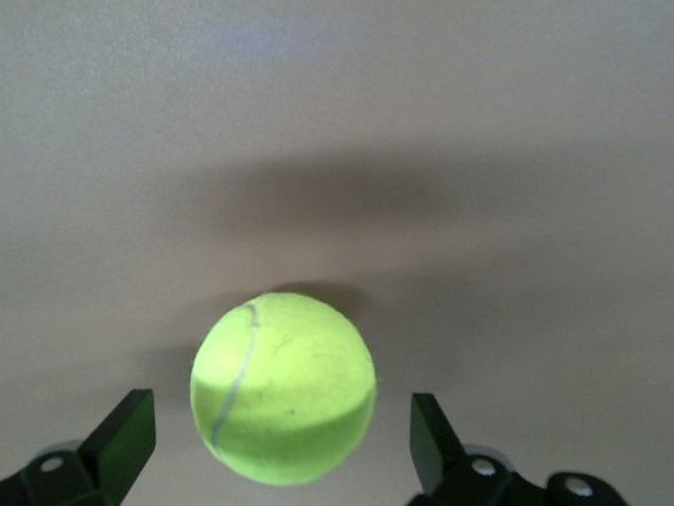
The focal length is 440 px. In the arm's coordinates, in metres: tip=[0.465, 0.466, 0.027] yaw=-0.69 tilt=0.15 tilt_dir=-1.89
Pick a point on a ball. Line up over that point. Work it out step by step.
Ball: pixel (283, 387)
Where the gripper would land: (286, 402)
Error right in the picture ≈ 0.000 m
Error up in the picture ≈ 0.019 m
Picture right, in the arm's axes = (cos(yaw), sin(yaw)) = (cos(-0.69), sin(-0.69)) = (0.771, -0.637)
Picture up, in the arm's axes = (-sin(yaw), cos(yaw)) = (0.637, 0.771)
Move = error right × picture right + error up × picture up = 0.000 × (0.771, -0.637) + 0.019 × (0.637, 0.771) = (0.012, 0.015) m
New position = tip + move = (0.465, 0.466) + (0.012, 0.015) = (0.477, 0.481) m
Distance to move = √(0.012² + 0.015²) = 0.019 m
Lined up already (within 0.02 m)? 0.019 < 0.02, so yes
